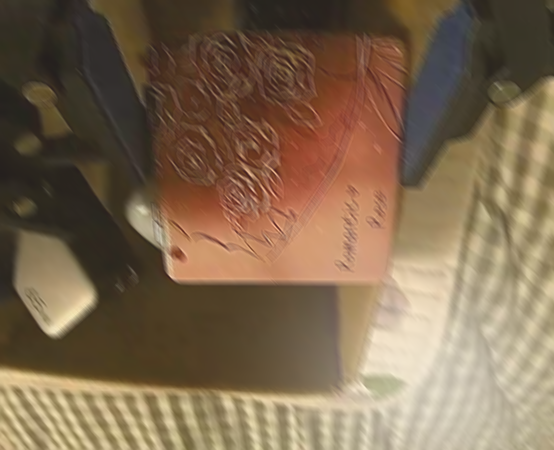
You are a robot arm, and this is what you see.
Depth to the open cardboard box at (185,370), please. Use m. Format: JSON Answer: {"estimate_m": 0.185}
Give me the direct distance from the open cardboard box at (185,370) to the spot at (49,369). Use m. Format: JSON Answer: {"estimate_m": 0.068}
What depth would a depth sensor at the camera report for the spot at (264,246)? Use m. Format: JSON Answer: {"estimate_m": 0.118}
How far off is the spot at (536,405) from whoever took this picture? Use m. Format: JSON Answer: {"estimate_m": 0.290}
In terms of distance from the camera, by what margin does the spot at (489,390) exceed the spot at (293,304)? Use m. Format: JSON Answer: {"estimate_m": 0.074}
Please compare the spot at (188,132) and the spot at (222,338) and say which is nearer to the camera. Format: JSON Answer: {"estimate": "spot at (188,132)"}
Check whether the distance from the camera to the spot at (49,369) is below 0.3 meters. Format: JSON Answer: {"estimate": true}
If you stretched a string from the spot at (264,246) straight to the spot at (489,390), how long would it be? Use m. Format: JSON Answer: {"estimate_m": 0.277}
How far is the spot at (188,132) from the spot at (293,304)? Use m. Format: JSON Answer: {"estimate_m": 0.136}
